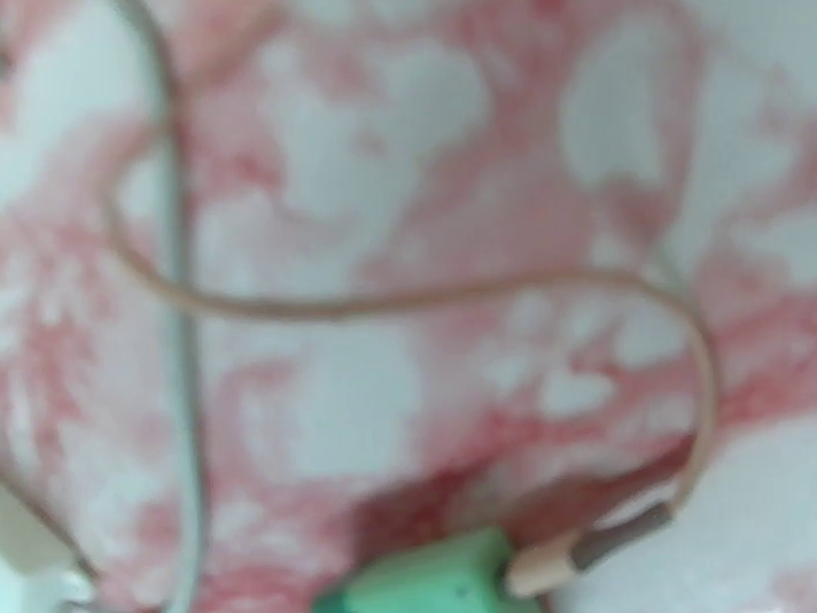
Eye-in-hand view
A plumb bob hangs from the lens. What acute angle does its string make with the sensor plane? 66 deg
